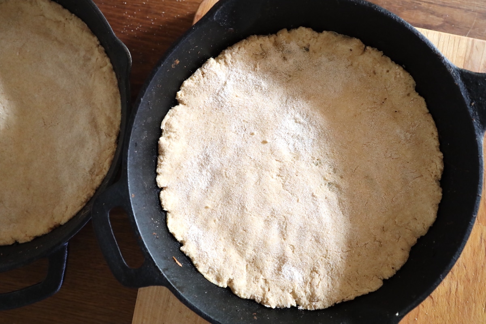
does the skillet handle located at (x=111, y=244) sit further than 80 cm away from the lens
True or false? false
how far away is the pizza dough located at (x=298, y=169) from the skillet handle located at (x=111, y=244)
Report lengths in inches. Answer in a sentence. The distance separating the skillet handle located at (x=111, y=244) and the pizza dough located at (x=298, y=169) is roughly 7.1 in.
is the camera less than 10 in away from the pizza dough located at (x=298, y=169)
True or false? false
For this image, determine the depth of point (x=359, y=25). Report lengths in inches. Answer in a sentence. Looking through the camera, point (x=359, y=25) is about 18.5 in away.
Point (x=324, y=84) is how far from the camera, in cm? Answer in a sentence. The depth of point (x=324, y=84) is 48.6 cm.
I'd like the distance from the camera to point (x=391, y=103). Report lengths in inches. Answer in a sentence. The depth of point (x=391, y=103) is 19.0 in.
